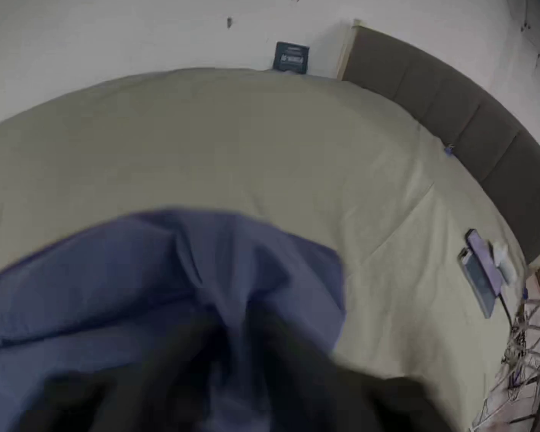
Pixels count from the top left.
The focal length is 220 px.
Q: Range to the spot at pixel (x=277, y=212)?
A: 10.0 in.
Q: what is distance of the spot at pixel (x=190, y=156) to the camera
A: 11.1 in.
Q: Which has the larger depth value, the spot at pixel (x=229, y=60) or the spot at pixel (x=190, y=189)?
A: The spot at pixel (x=229, y=60).
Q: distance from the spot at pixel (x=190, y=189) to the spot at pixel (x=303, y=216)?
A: 5.5 in.
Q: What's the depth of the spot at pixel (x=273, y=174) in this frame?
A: 11.6 in.
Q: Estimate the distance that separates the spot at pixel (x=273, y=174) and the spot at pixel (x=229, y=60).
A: 27.6 in.
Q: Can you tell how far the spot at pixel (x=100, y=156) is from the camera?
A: 9.6 in.
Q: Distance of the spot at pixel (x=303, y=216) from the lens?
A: 10.2 in.
